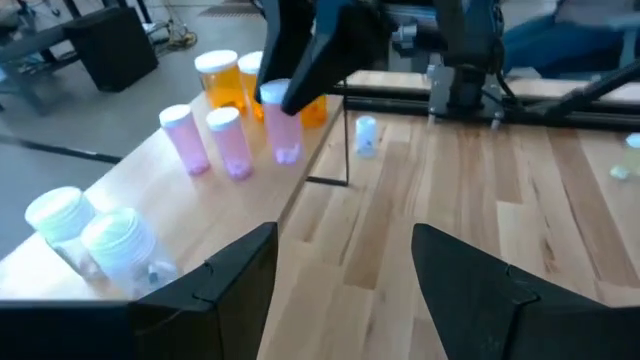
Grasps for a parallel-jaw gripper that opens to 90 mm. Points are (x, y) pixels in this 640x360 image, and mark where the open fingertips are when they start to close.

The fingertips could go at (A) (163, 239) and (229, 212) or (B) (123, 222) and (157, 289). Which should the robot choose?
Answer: B

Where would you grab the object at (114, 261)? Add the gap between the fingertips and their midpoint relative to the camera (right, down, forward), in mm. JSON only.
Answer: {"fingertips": [[81, 289], [175, 226]], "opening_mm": 60, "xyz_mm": [-117, 45, 198]}

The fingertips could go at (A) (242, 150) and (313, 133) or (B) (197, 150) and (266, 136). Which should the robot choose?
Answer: B

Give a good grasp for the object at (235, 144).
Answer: [[204, 153], [259, 137]]

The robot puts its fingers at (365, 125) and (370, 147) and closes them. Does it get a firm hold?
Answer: Yes

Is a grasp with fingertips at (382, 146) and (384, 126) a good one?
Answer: No

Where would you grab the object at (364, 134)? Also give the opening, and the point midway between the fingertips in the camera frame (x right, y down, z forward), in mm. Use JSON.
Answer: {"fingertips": [[345, 134], [387, 138]], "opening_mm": 70, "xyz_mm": [72, -75, 528]}

